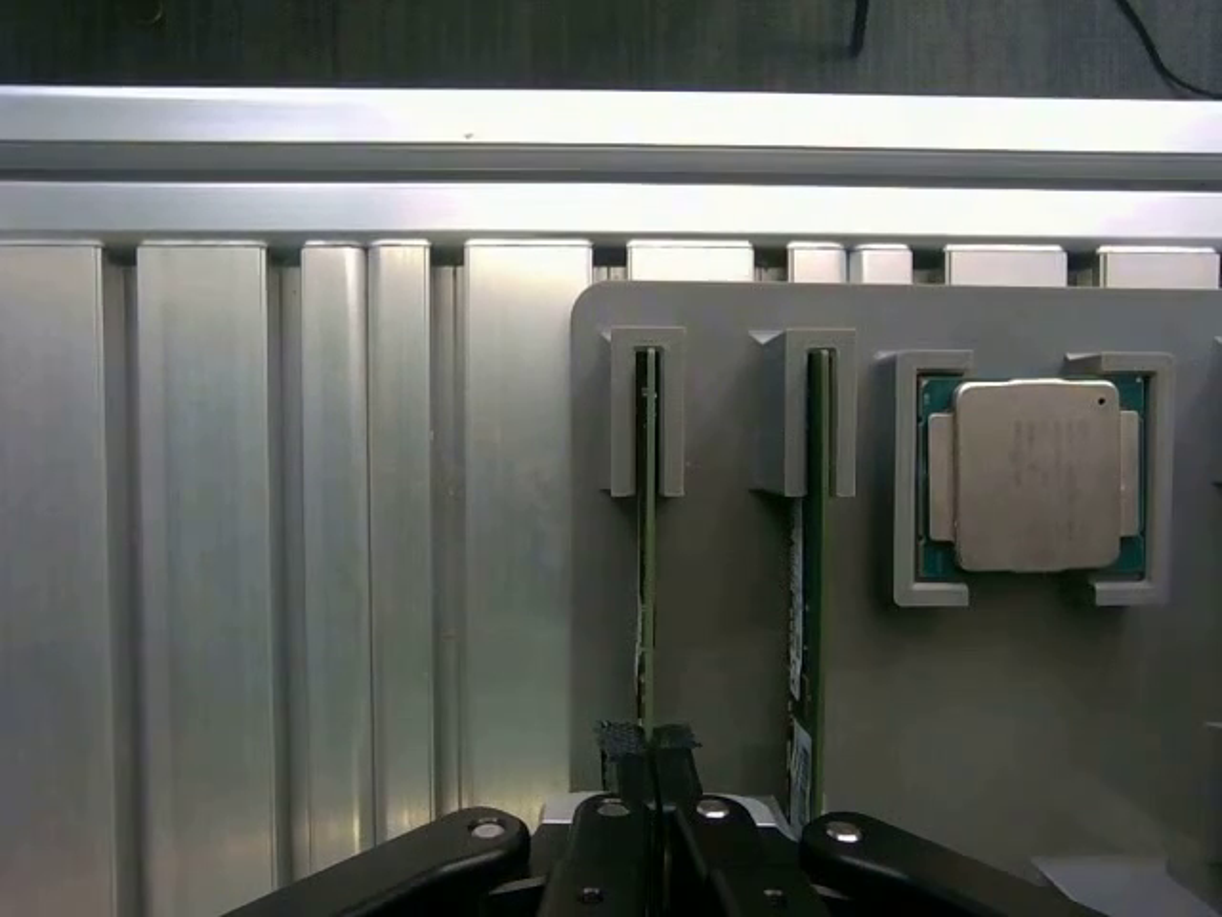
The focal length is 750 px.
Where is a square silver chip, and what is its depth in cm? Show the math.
Location: (1035, 476)
Endpoints: (1036, 379), (1036, 572)
Size in pixels = 572 - 379 = 193 px
Physical size: about 4.3 cm
Depth = focal length * physical size / size in pixels = 750 * 4.3 / 193 = 16.7 cm
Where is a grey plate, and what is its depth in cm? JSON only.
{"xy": [724, 612], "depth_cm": 17.8}
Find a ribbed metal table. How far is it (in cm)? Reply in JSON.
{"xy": [289, 575], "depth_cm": 18.6}
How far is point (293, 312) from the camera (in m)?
0.186
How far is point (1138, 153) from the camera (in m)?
0.189
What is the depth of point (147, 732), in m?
0.184
